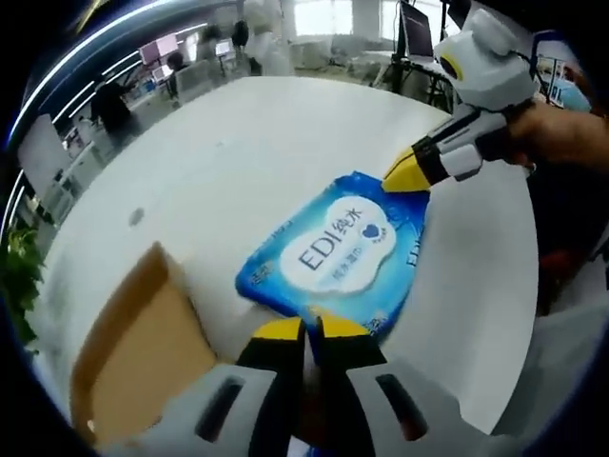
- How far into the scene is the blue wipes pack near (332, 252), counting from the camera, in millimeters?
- Roughly 159 millimeters.
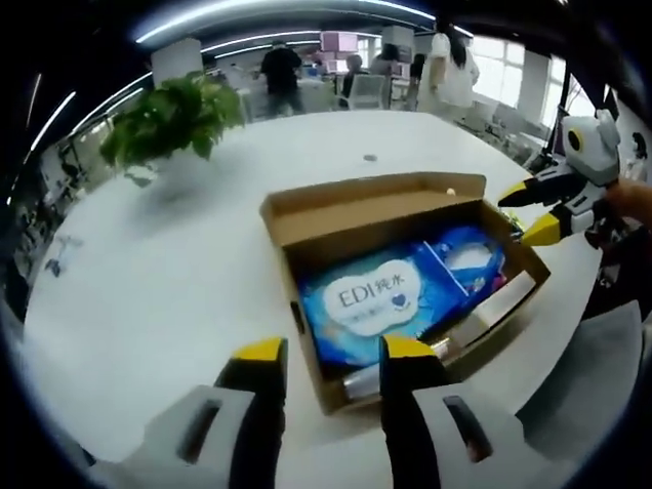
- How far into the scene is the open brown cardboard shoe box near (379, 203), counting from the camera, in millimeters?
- Roughly 357 millimeters.
